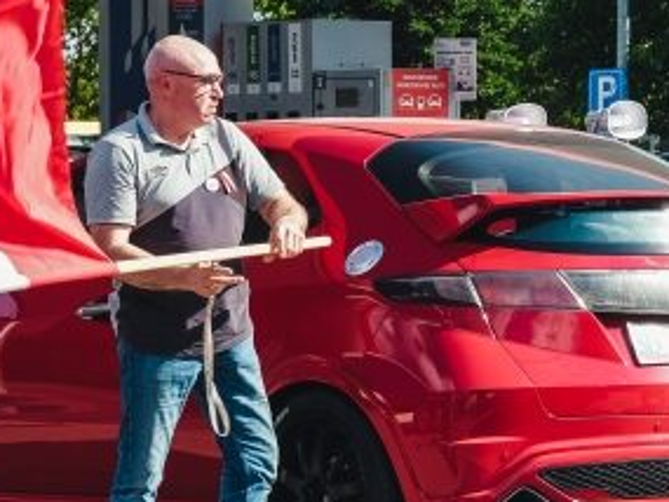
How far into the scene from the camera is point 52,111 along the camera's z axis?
9172 millimetres

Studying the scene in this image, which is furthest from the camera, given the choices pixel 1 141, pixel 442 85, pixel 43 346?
pixel 442 85

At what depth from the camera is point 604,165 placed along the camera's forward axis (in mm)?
10615

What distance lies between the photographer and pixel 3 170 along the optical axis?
901cm

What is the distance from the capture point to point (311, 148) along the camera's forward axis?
10705 mm

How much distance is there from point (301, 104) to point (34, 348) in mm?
10519

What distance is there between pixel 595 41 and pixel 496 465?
5553cm

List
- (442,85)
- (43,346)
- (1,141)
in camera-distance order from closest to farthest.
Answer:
1. (1,141)
2. (43,346)
3. (442,85)

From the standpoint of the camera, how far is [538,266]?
10005 mm

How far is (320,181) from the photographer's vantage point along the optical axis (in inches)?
416

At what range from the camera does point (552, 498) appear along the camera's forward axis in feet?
32.3

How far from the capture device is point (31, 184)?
9.09 meters

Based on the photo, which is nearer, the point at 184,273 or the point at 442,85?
the point at 184,273

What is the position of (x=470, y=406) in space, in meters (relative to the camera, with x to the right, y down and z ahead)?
(0.40, 0.46, 9.83)

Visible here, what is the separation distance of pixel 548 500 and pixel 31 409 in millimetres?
2162

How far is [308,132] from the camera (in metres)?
10.8

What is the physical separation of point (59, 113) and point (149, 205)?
0.46 m

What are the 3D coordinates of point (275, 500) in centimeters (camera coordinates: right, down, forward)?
(-18, 77, 1035)

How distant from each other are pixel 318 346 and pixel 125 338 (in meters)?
0.84

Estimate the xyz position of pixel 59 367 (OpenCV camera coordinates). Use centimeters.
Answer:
(-91, 38, 1112)

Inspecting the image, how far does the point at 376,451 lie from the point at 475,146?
45.3 inches

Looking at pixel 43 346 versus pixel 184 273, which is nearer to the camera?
pixel 184 273
